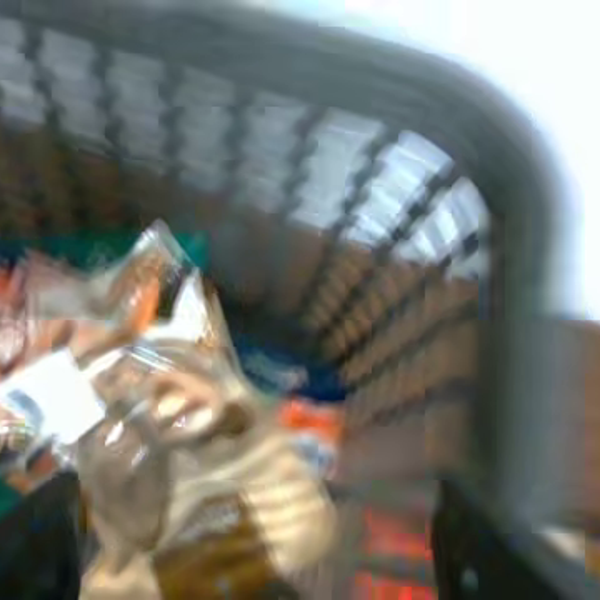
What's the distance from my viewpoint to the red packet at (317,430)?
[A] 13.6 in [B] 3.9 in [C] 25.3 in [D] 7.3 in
[A]
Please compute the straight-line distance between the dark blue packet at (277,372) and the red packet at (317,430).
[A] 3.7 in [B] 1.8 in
[B]
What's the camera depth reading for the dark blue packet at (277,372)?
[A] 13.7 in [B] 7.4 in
[A]
